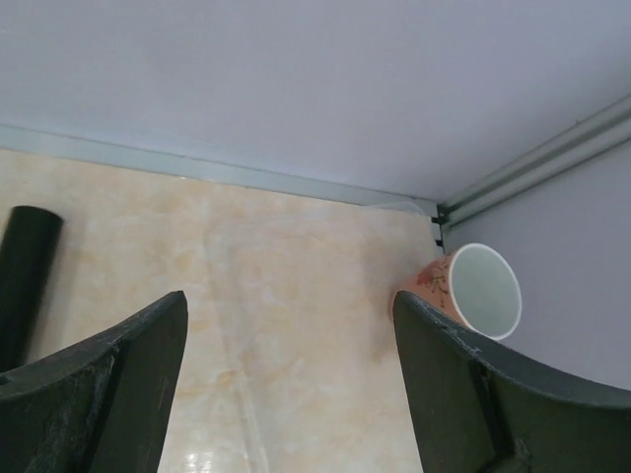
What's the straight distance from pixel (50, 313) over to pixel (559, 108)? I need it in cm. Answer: 44.4
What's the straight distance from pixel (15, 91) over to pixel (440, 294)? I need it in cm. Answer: 35.7
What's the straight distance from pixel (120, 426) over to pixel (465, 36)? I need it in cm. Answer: 29.8
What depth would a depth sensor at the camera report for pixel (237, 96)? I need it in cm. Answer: 32.5
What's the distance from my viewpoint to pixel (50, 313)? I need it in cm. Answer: 30.5
